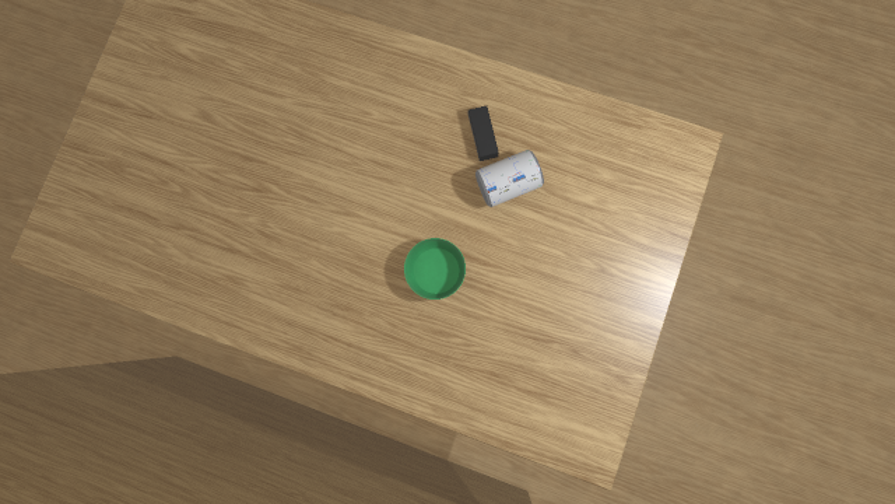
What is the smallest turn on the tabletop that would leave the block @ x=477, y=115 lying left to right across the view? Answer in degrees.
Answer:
77 degrees.
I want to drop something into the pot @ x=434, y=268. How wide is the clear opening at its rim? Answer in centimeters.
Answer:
11.1 cm.
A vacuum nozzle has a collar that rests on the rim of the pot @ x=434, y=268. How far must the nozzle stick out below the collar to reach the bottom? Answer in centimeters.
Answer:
4.3 cm.
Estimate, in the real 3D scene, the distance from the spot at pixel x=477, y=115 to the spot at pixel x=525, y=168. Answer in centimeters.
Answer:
15.1 cm.
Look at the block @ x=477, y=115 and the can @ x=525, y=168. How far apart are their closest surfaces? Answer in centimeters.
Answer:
1.8 cm.
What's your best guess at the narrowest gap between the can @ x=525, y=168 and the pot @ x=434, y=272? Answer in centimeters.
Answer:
9.8 cm.
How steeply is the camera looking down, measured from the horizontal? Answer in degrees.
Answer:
82 degrees.
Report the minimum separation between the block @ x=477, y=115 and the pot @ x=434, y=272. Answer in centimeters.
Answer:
17.2 cm.
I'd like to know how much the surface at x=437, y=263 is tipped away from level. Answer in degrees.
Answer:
0 degrees.
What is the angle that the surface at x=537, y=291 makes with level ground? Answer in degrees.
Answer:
0 degrees.
